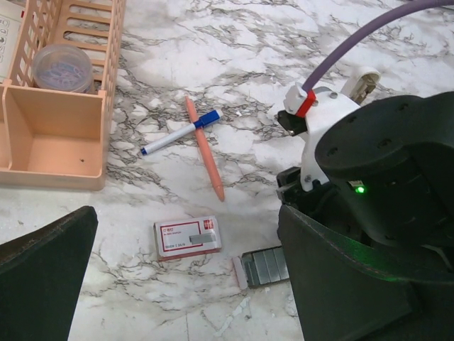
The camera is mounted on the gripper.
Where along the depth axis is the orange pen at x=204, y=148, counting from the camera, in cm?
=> around 37.4 centimeters
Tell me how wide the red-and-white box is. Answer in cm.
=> around 3.8 centimeters
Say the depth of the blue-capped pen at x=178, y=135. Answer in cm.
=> around 37.0 centimeters
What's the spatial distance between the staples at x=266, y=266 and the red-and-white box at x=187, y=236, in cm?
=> around 9.6 centimeters
